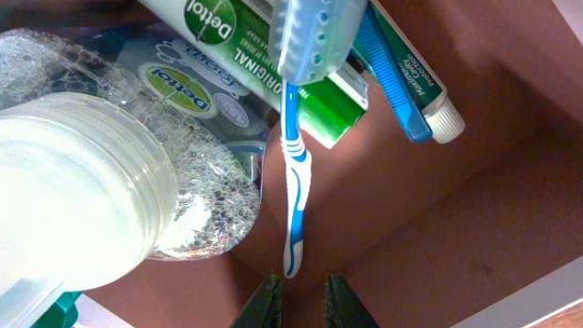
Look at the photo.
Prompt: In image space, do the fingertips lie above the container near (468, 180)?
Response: No.

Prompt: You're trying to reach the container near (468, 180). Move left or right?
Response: right

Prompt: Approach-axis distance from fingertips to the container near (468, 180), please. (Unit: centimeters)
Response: Still 10.2 centimeters.

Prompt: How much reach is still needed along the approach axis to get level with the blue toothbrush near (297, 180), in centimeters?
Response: Looks like 6.3 centimeters.

